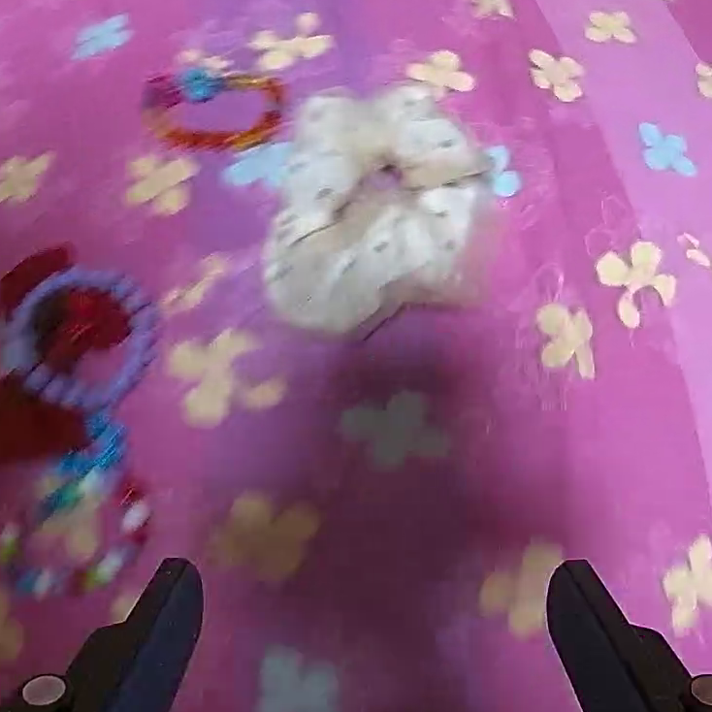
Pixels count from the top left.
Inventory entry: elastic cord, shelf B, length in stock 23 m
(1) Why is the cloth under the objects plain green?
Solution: It isn't plain green; it is pink and purple with a pattern of cream and light blue flowers.
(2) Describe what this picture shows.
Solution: A pale scrunchie, several colourful bracelets and a dark red item lie on a flowery pink and purple cloth, with the dark fingers of a gripper at the bottom.
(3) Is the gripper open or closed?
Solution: It is open.
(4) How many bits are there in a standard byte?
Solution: Eight bits
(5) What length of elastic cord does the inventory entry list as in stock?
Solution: The entry lists 23 m of elastic cord in stock.
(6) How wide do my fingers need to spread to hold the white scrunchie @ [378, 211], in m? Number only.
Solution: 0.091
